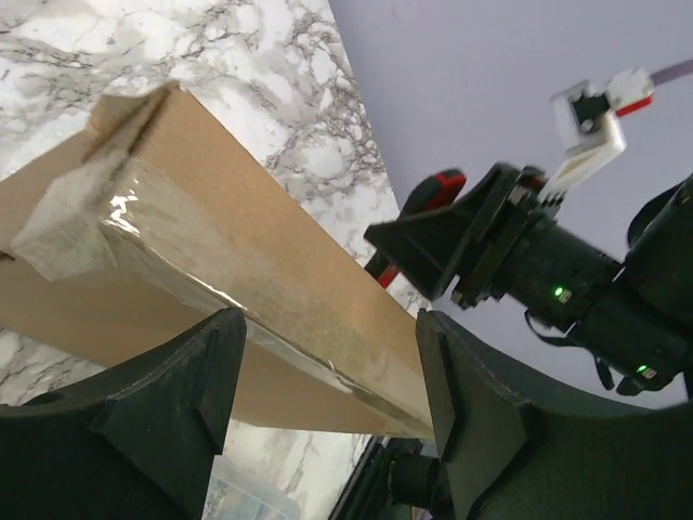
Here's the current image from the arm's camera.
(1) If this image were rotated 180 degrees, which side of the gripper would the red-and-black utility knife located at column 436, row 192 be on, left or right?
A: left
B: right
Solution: A: left
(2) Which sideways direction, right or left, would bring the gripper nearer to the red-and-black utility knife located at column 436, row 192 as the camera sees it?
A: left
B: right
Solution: B: right
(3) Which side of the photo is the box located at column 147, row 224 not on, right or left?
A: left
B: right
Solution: B: right
